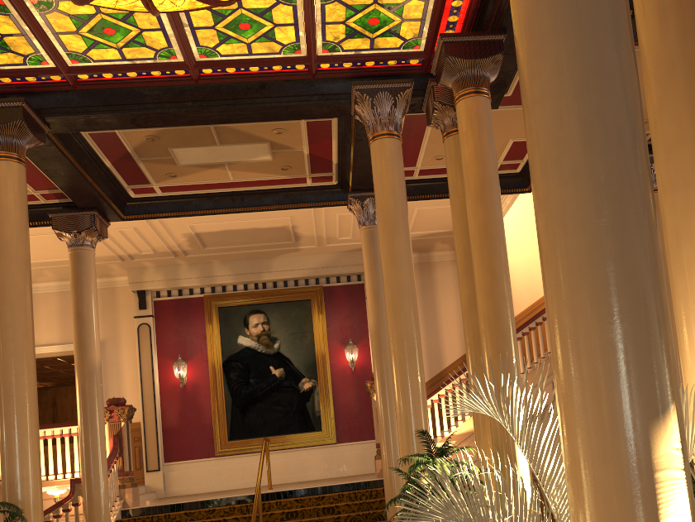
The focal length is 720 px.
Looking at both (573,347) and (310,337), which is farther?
(310,337)

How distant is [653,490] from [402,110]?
269 inches

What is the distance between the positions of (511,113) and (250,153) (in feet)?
11.6

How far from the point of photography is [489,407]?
7.95ft

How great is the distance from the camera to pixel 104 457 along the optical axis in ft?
34.0

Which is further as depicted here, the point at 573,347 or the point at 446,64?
the point at 446,64

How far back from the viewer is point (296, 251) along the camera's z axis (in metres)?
15.5

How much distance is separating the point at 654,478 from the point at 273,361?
1405cm

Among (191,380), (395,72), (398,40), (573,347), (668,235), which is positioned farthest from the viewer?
(191,380)

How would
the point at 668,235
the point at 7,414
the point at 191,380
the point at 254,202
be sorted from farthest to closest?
the point at 191,380
the point at 254,202
the point at 7,414
the point at 668,235

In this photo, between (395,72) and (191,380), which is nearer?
(395,72)

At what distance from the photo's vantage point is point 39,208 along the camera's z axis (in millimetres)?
11581

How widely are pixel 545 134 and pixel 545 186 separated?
15cm

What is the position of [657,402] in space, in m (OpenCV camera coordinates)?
(0.84, 0.37, 1.84)

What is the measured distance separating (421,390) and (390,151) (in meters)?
2.61

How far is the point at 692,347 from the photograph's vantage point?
2.82m

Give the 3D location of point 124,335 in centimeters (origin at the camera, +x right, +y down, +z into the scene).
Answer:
(-473, 163, 1590)

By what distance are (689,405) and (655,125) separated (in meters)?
1.34

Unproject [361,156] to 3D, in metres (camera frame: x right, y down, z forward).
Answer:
(0.19, -1.36, 10.00)

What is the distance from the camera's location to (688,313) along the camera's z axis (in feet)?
9.38

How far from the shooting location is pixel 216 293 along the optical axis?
15.9 m

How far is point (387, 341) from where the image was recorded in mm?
10745

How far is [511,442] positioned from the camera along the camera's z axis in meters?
6.45
